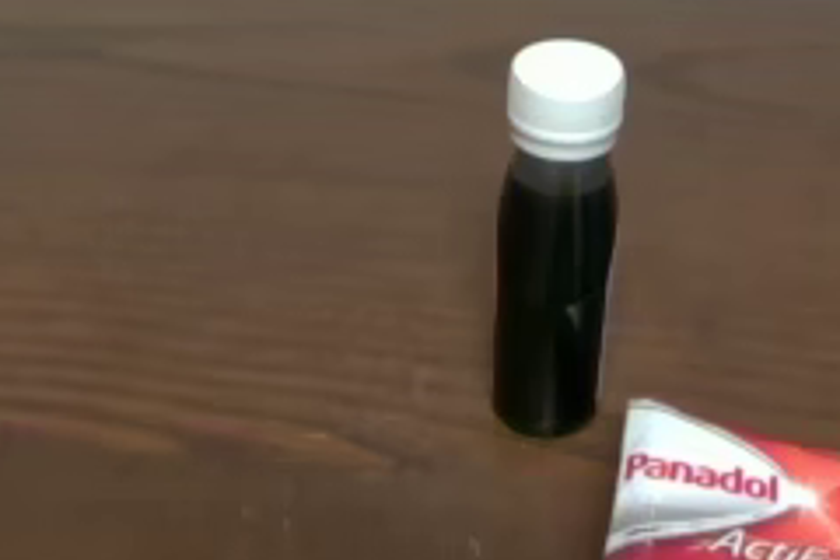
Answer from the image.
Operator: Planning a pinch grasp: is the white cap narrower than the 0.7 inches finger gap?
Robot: No.
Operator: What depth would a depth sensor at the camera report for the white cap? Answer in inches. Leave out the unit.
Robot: 11.2
